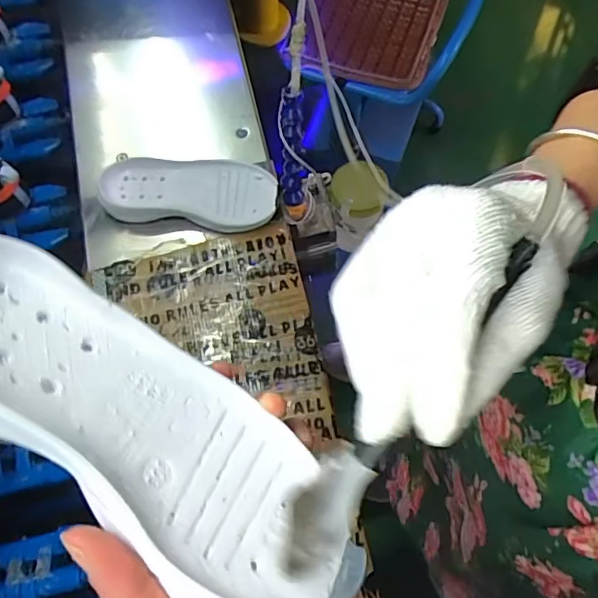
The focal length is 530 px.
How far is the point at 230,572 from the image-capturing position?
20.9cm

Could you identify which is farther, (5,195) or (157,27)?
(157,27)

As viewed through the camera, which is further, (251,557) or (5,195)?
(5,195)

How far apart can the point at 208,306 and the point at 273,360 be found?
9.7 centimetres

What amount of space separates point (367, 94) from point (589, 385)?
0.88 meters

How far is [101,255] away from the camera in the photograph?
2.042ft

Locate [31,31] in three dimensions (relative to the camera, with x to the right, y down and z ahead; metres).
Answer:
(-0.397, -0.397, 0.780)

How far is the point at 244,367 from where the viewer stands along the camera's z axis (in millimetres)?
567

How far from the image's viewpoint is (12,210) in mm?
655

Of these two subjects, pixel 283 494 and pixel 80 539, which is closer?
pixel 80 539

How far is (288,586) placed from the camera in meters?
0.21

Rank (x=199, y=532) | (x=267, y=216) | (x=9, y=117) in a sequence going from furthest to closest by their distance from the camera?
(x=9, y=117) → (x=267, y=216) → (x=199, y=532)

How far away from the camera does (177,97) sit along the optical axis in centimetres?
167.4

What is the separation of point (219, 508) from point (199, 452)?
26 mm

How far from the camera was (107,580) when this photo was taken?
190 millimetres

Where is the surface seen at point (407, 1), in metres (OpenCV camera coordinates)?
(0.233, -0.638, 1.126)

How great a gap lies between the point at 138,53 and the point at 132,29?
374 millimetres

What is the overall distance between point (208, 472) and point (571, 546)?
0.23 meters

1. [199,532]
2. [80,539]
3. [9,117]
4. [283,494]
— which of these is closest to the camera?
[80,539]

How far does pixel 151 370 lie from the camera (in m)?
0.24

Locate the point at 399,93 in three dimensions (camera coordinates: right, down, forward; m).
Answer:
(0.196, -0.401, 1.027)

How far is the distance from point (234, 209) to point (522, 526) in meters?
0.44

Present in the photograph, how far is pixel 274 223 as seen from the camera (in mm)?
622
